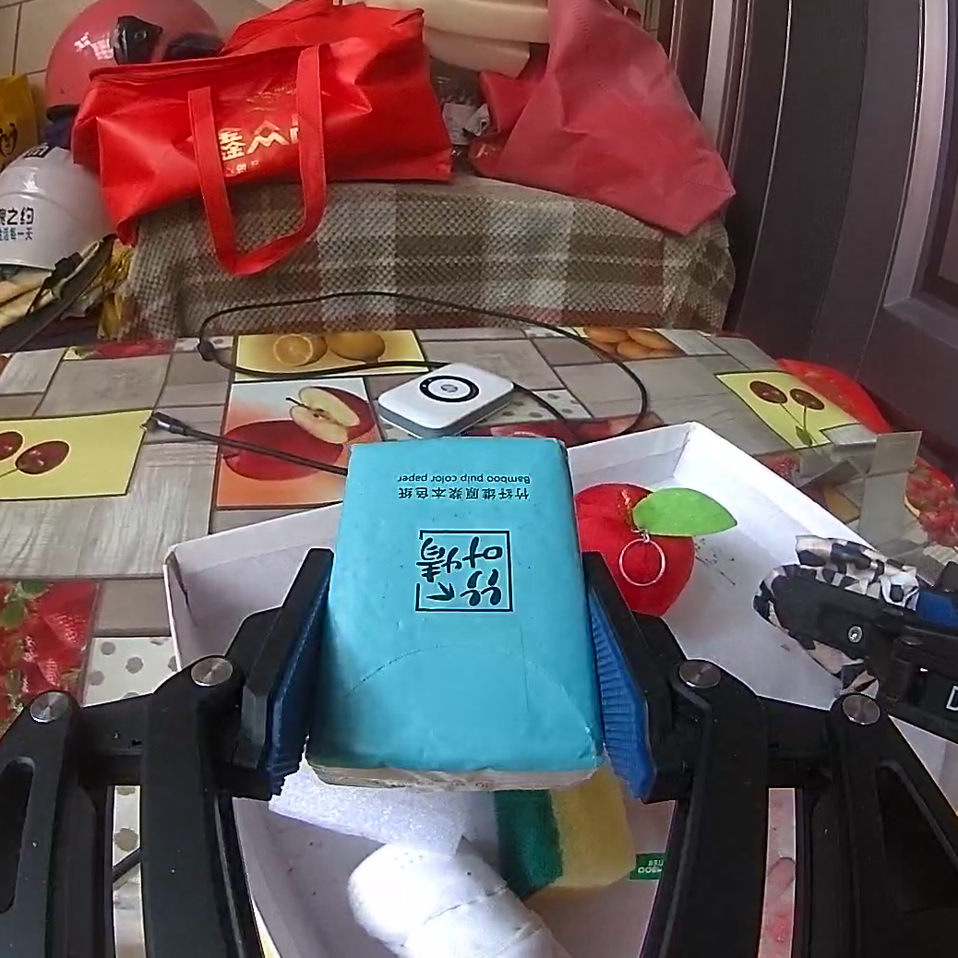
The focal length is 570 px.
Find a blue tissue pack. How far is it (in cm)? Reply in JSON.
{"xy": [457, 644], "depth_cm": 9.2}
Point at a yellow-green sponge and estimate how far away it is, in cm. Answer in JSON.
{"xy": [569, 836], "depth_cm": 11.5}
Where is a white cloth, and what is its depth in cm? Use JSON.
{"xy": [447, 916], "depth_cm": 9.9}
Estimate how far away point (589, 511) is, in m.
0.228
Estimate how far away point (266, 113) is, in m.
0.464
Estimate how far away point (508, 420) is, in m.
0.392
